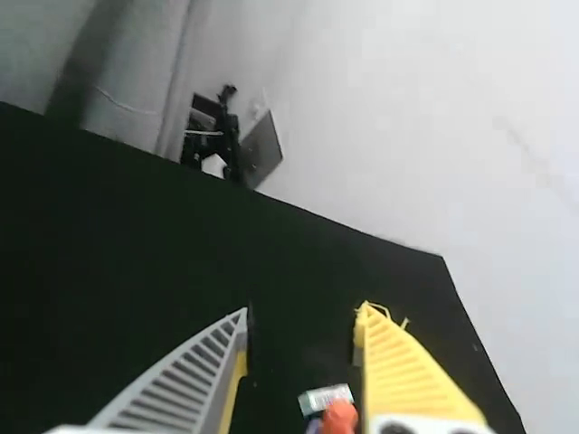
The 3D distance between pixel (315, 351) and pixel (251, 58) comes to 57.3 inches.
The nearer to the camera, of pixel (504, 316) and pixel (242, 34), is pixel (504, 316).
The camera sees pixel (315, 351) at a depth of 17.5 inches.
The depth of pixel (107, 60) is 24.8 inches.
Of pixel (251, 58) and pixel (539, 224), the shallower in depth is pixel (539, 224).
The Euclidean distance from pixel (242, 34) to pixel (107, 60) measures 42.9 inches.
